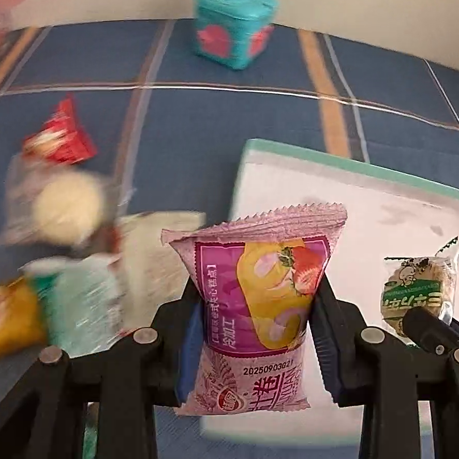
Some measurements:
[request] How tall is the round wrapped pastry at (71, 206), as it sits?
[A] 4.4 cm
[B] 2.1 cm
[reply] A
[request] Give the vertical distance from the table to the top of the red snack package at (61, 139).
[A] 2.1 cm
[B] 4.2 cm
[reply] B
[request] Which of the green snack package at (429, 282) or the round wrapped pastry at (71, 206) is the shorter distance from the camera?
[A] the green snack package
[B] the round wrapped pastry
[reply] A
